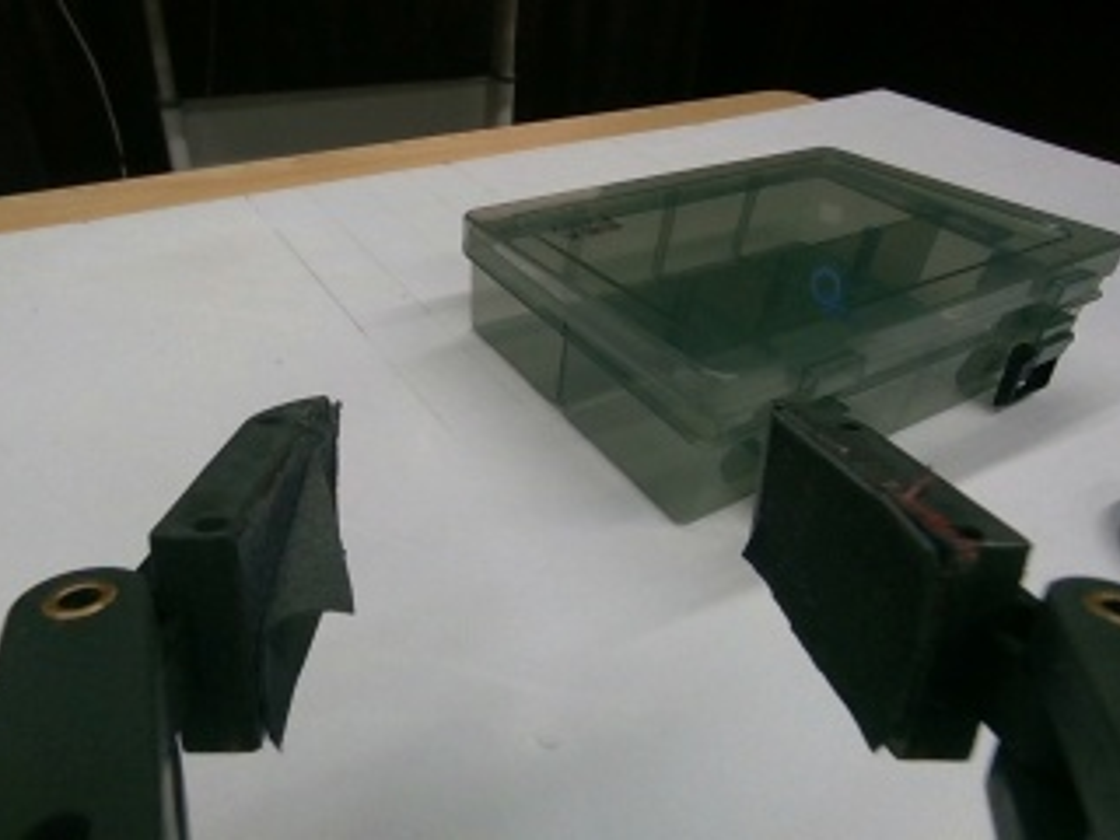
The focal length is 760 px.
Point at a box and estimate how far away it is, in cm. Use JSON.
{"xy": [803, 274], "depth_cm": 28.9}
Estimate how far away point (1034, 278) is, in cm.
24.3
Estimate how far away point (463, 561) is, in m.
0.21
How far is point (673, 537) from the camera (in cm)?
21.8
